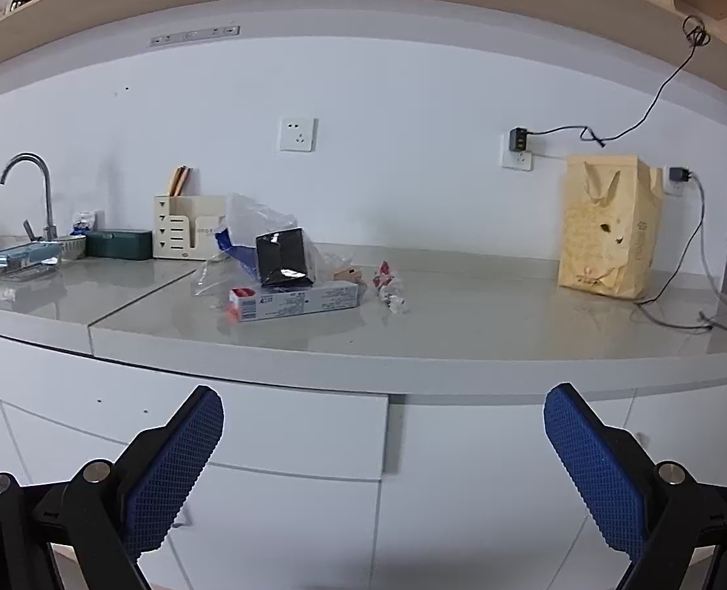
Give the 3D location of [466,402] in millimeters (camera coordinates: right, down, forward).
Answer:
(142, 151, 536)

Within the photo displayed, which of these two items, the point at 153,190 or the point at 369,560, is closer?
the point at 369,560

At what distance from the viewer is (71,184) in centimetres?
104.7

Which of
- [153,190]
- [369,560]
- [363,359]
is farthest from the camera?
[153,190]

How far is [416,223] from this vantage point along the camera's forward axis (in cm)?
106.0

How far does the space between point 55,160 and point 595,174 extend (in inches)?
64.97

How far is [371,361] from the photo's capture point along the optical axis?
0.501 meters

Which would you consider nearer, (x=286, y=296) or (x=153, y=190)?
(x=286, y=296)

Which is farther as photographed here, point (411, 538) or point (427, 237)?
point (427, 237)

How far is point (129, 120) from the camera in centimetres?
99.8

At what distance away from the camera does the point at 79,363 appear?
52.3cm

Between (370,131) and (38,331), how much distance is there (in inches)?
35.20

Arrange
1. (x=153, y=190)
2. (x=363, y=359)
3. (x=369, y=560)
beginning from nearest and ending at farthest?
(x=363, y=359) → (x=369, y=560) → (x=153, y=190)

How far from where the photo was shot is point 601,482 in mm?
83

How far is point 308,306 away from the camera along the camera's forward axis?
64.0 centimetres

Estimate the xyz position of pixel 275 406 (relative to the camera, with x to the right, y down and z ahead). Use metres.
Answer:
(-0.120, 0.152, 0.527)

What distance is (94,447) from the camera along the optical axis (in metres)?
0.575

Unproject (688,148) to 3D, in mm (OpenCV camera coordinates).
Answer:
(1098, -486, 969)

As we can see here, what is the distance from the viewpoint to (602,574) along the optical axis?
679 mm

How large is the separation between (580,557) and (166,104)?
1.584 meters

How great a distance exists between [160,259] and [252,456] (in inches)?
26.72

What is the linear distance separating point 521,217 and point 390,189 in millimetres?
372

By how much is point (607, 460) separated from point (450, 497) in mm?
588
